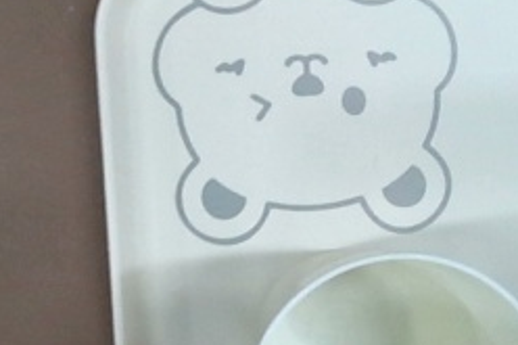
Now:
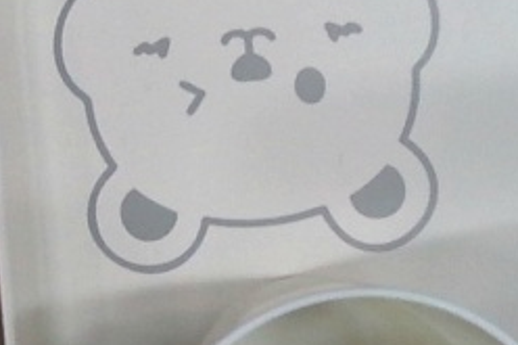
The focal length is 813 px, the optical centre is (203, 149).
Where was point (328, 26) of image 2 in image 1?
[370, 54]
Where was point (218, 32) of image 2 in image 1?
[282, 56]
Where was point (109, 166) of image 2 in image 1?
[193, 159]
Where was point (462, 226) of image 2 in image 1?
[470, 215]
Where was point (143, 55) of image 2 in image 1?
[223, 72]
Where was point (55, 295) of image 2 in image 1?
[149, 259]
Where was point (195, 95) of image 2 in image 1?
[263, 105]
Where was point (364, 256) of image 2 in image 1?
[392, 236]
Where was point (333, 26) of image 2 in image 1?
[373, 54]
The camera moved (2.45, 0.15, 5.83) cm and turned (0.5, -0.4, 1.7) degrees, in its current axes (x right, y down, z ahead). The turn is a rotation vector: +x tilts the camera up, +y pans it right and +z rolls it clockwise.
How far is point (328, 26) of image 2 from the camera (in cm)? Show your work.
In image 1: (370, 54)
Lens distortion: small
With the camera's turn undone = (370, 54) rotated by (-0.5, 0.4, -1.7) degrees = (373, 56)
Parallax in x = 373 - 328 = 45 px
Pixels from centre = 373 - 203 = 170 px
Depth = (focal length × move right - pixels from centre × move ahead) / parallax = (813 × 2.45 - 170 × 5.83) / 45 = (1991.85 - 991.1) / 45 = 1000.75 / 45 = 22.2 cm
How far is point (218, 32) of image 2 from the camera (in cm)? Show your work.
In image 1: (282, 56)
Lens distortion: small
With the camera's turn undone = (282, 56) rotated by (-0.5, 0.4, -1.7) degrees = (285, 61)
Parallax in x = 285 - 218 = 67 px
Pixels from centre = 285 - 203 = 82 px
Depth = (focal length × move right - pixels from centre × move ahead) / parallax = (813 × 2.45 - 82 × 5.83) / 67 = (1991.85 - 478.06) / 67 = 1513.79 / 67 = 22.6 cm
